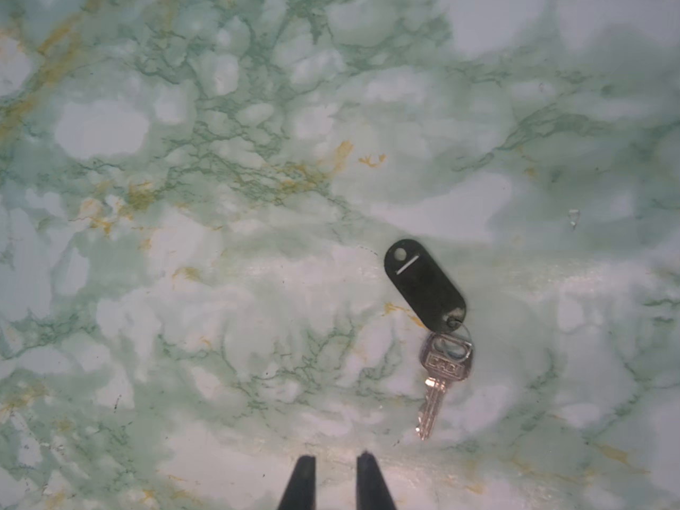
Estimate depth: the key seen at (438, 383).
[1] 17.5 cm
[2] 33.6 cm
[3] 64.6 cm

1

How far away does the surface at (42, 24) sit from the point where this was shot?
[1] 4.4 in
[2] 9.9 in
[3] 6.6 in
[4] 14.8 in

2

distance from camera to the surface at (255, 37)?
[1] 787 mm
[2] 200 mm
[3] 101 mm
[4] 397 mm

2

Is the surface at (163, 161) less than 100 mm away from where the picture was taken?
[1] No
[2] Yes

1

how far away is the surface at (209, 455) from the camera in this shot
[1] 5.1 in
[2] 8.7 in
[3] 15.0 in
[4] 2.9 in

2

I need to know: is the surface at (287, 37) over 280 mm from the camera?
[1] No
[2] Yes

1

